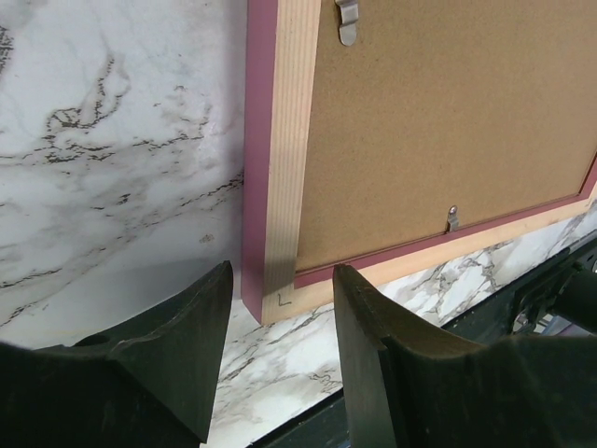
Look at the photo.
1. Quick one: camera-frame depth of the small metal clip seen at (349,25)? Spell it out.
one hundred twenty-nine millimetres
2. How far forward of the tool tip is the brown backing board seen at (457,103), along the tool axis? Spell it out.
eighty-three millimetres
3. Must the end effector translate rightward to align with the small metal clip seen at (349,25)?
yes
